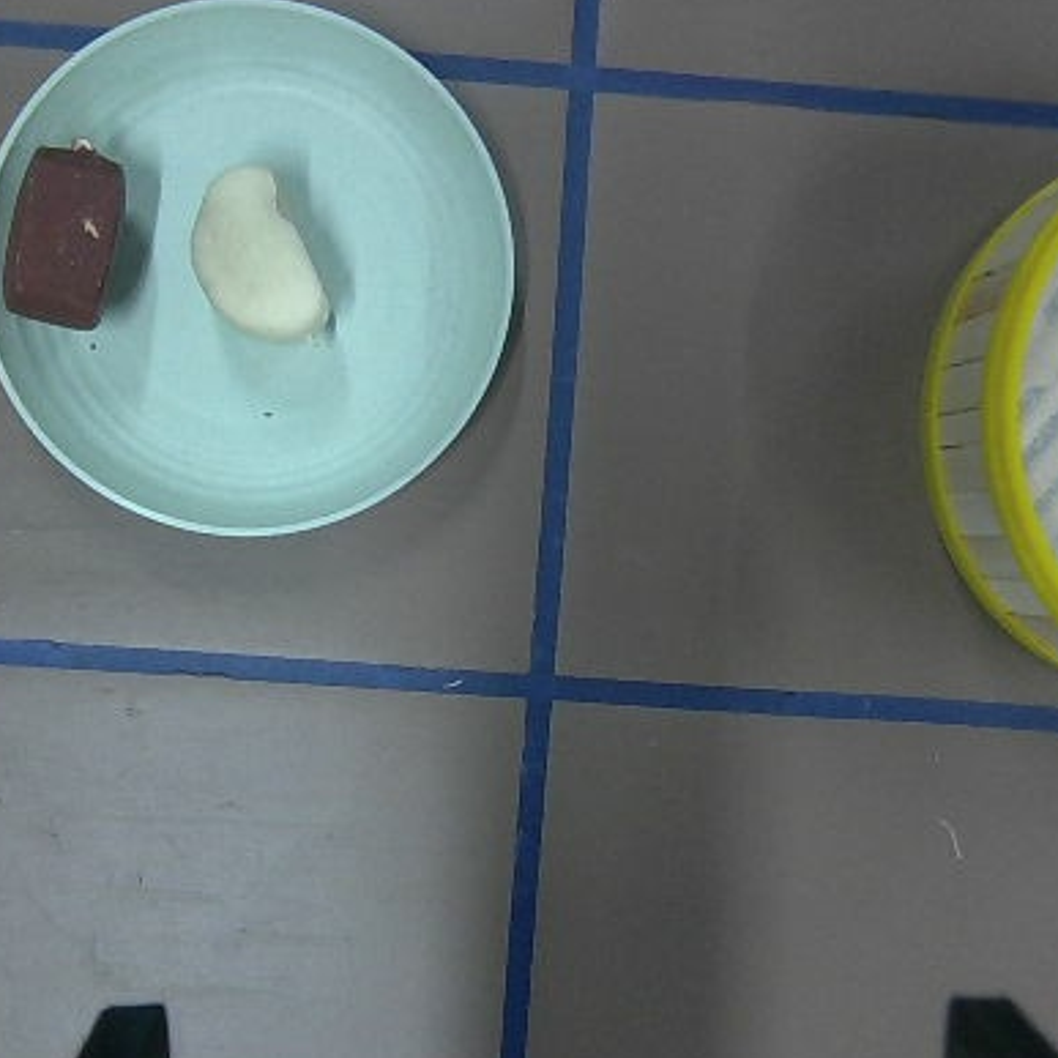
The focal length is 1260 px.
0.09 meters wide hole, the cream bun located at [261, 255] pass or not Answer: Yes.
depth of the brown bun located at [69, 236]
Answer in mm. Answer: 449 millimeters.
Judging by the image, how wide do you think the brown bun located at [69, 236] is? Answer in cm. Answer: 3.5 centimeters.
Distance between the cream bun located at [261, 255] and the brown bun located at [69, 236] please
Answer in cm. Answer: 6.8 centimeters.
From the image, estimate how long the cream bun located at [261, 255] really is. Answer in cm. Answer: 6.3 centimeters.
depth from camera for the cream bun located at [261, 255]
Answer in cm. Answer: 45.2 centimeters.
